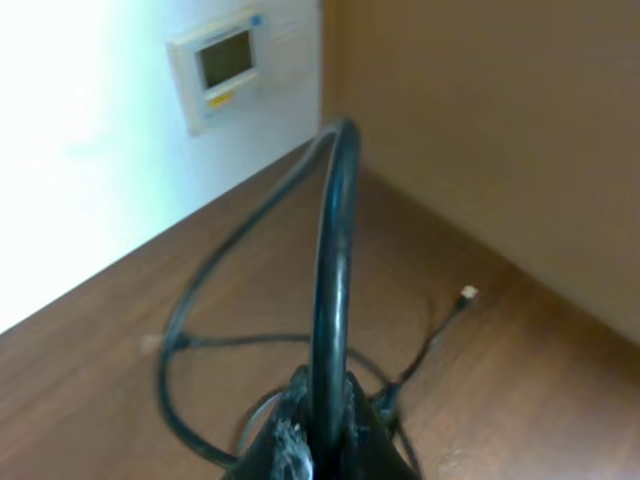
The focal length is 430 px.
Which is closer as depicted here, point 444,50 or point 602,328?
point 444,50

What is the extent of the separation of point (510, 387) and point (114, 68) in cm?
56.8

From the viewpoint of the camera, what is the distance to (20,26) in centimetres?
37.6

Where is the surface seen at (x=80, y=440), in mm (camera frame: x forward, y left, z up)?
(472, 260, -218)

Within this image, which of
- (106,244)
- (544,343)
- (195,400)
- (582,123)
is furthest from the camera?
(106,244)

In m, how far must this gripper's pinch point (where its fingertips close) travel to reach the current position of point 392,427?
0.430

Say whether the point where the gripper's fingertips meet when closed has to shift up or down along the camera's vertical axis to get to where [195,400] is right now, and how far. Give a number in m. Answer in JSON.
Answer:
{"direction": "down", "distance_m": 0.150}

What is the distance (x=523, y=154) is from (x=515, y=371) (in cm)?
26.4

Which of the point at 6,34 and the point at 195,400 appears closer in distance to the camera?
the point at 6,34

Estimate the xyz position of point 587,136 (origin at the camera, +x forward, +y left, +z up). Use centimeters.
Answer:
(44.8, -28.3, 10.9)

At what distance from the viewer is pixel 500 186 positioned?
0.567 metres

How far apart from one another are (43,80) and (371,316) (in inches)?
17.46

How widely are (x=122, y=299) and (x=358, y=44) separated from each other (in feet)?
1.576

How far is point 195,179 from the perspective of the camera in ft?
2.064

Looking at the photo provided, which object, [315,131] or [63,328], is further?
[315,131]

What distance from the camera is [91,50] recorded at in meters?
0.427

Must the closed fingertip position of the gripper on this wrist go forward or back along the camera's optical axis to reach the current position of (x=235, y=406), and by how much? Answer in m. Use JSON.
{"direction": "forward", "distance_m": 0.401}

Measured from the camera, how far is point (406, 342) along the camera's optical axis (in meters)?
0.543

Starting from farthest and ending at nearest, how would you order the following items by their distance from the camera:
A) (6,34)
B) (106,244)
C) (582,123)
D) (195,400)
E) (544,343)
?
(106,244) → (544,343) → (195,400) → (582,123) → (6,34)

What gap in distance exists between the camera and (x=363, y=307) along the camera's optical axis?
57.5 cm

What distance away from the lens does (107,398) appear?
0.500 m

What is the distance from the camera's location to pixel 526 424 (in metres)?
0.480

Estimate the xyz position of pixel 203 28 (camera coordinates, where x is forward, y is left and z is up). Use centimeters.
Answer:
(49.7, 13.4, 24.3)

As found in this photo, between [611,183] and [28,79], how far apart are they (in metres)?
0.595

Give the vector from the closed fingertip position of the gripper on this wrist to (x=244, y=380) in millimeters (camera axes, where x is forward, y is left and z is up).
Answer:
(418, 90, -132)

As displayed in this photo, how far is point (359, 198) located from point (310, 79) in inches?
7.99

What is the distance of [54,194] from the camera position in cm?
48.6
